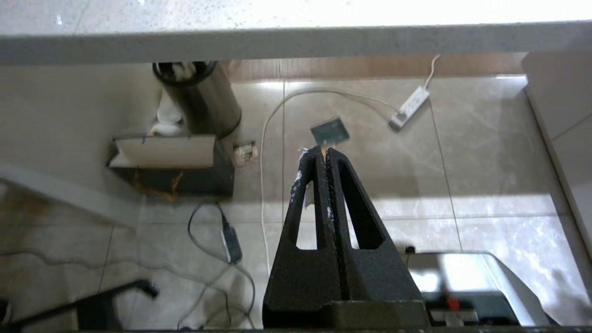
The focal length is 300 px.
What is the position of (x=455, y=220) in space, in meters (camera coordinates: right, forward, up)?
(0.559, 1.046, -0.176)

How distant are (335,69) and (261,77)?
32.8cm

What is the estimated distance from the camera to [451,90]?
4.151 ft

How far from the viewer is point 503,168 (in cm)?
111.4

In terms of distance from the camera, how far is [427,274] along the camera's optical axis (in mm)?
747

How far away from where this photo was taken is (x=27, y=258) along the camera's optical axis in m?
1.051

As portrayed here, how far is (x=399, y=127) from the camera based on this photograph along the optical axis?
1.199m

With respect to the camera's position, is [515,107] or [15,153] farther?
[515,107]

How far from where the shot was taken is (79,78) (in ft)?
2.628

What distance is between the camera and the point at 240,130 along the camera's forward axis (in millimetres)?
1214

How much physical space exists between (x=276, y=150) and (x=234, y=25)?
2.939ft

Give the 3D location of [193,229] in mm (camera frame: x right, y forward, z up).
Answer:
(-360, 1060, -210)

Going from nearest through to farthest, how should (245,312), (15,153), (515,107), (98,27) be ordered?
(98,27), (15,153), (245,312), (515,107)

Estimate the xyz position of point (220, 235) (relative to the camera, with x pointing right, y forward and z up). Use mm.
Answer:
(-260, 1047, -228)

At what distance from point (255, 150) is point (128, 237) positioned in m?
0.547

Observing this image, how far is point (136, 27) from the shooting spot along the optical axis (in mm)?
283

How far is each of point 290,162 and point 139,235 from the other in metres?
0.596

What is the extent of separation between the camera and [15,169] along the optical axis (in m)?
0.650

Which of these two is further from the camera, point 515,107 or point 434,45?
point 515,107

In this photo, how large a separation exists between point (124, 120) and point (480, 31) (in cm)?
101.3

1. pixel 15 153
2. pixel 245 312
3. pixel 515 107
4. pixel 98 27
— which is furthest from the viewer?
pixel 515 107

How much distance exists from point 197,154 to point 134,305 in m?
0.541

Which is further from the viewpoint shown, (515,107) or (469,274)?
(515,107)
